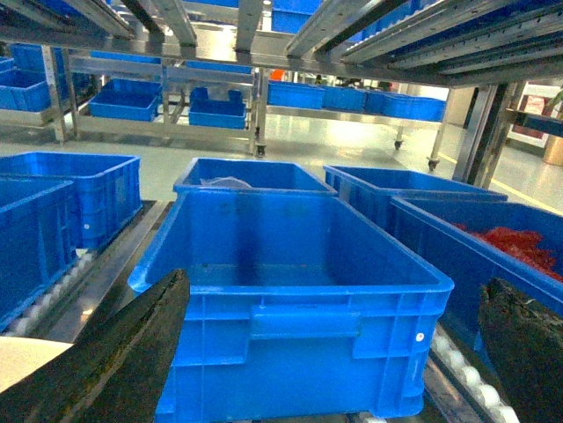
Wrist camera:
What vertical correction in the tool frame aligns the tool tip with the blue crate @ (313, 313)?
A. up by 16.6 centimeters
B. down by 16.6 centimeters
B
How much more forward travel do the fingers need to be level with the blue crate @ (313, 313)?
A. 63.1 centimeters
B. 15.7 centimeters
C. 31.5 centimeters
B
